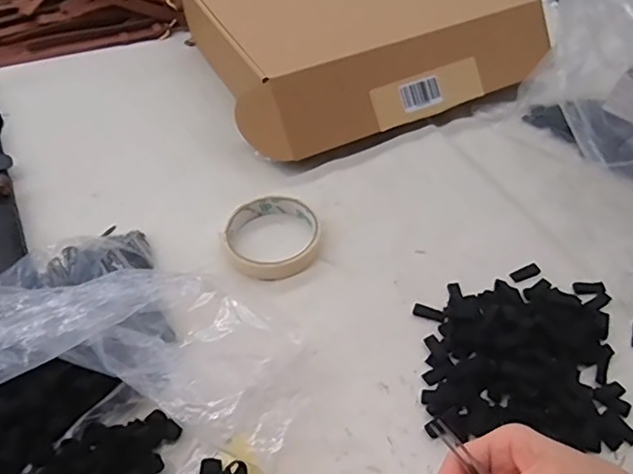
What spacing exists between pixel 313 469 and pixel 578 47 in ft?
1.489

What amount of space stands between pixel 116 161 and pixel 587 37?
0.486 meters

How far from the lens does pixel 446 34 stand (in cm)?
62.1

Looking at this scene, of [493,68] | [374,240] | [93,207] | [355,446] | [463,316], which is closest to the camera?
[355,446]

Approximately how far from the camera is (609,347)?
418 mm

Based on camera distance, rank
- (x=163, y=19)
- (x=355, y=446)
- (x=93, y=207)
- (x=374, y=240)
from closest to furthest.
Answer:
1. (x=355, y=446)
2. (x=374, y=240)
3. (x=93, y=207)
4. (x=163, y=19)

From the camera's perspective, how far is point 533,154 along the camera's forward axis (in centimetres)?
60.1

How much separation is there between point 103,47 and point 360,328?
548 mm

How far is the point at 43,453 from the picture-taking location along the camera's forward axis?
368mm

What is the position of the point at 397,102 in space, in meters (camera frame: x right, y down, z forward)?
(0.088, -0.145, 0.597)

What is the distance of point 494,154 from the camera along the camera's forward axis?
0.586m

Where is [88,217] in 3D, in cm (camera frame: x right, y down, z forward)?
(-21.7, -1.9, 54.9)

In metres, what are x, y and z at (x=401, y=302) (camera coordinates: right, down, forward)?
(0.070, 0.054, 0.458)

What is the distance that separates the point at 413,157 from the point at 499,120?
126 mm

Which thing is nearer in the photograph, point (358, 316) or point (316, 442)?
point (316, 442)

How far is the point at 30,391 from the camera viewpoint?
0.383m

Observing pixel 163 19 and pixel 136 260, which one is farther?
pixel 163 19

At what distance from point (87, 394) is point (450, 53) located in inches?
19.87

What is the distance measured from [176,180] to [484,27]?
0.386 m

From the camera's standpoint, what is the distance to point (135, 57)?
0.732 metres

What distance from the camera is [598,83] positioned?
537 mm

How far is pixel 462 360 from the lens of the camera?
412 mm

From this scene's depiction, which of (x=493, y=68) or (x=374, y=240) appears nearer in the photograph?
(x=374, y=240)
